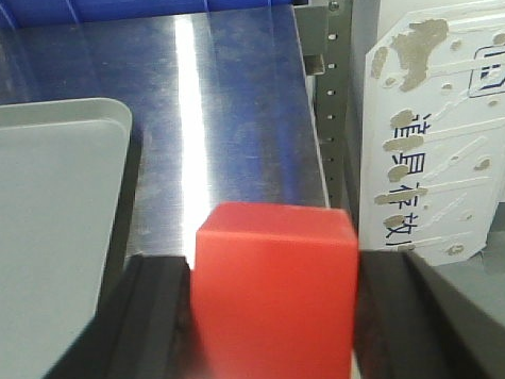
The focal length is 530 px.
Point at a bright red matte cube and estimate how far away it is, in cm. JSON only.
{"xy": [273, 296], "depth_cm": 10.1}
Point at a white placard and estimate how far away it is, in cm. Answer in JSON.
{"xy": [458, 121], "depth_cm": 91.9}
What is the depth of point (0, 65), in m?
0.482
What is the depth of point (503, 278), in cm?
119.5
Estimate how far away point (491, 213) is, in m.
1.111
